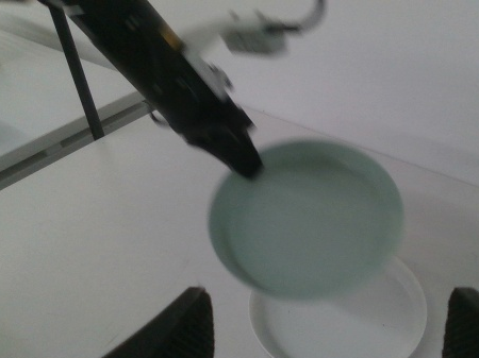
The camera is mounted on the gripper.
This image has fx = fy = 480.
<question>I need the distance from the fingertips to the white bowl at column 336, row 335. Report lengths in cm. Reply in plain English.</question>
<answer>Around 39 cm, I'd say.</answer>
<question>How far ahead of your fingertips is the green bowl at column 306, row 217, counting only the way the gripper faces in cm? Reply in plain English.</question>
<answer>Approx. 33 cm.</answer>
